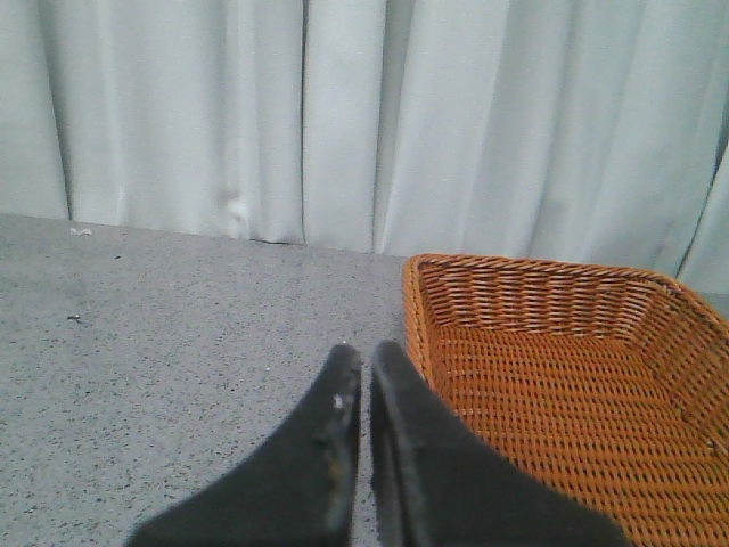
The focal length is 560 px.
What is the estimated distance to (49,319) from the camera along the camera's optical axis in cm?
47.1

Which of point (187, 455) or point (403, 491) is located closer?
point (403, 491)

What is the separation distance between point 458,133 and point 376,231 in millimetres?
146

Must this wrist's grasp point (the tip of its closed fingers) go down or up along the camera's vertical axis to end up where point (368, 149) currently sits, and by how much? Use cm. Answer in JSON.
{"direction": "up", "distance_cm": 14.0}

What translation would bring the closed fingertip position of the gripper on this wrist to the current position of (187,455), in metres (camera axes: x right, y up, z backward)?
(-0.108, -0.091, -0.228)

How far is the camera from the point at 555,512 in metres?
0.056

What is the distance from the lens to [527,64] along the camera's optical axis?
56.4 cm

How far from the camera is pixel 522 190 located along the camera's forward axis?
61.5cm

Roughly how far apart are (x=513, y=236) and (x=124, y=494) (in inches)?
18.34

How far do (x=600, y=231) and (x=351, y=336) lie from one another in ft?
1.025

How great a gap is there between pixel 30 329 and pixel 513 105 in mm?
486

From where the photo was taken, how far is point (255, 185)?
0.623 metres

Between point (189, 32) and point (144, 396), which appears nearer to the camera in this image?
point (144, 396)

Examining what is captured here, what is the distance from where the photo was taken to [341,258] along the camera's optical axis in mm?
638

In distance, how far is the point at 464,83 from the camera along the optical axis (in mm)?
564

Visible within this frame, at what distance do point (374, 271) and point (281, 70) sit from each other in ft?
0.753

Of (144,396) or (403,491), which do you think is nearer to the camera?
(403,491)

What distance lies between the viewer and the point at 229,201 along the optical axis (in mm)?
643

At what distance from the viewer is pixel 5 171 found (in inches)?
25.25

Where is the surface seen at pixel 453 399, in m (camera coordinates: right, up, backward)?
(0.062, -0.105, -0.397)

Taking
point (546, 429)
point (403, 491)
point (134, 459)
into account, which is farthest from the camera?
point (546, 429)

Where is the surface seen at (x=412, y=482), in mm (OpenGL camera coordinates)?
(5, -26, -63)

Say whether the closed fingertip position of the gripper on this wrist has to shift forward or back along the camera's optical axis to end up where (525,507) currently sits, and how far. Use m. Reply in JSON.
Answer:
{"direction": "back", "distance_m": 0.060}

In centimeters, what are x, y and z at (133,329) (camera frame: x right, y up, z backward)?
(-19.1, -6.5, -46.7)

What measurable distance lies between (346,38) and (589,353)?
366 millimetres

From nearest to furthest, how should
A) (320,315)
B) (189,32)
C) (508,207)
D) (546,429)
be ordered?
(546,429) → (320,315) → (189,32) → (508,207)

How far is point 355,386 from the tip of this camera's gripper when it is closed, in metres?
0.026
